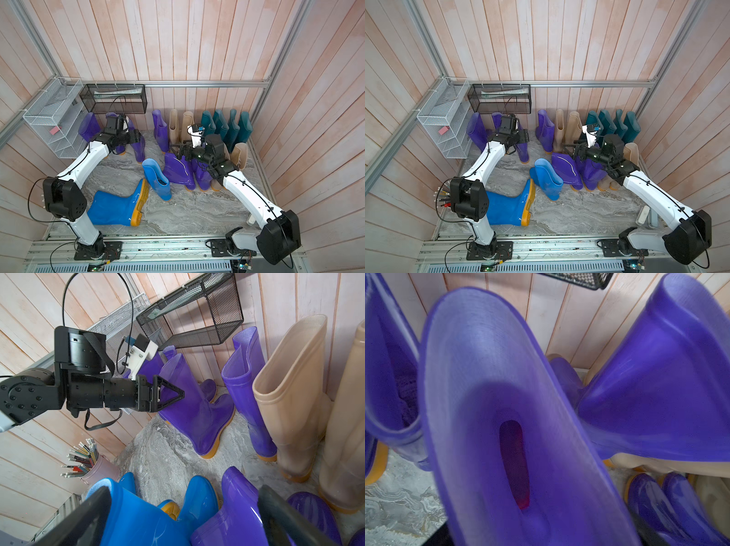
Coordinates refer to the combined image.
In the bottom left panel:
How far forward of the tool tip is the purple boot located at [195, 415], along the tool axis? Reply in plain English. I'd say 308 mm.
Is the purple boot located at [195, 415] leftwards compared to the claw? no
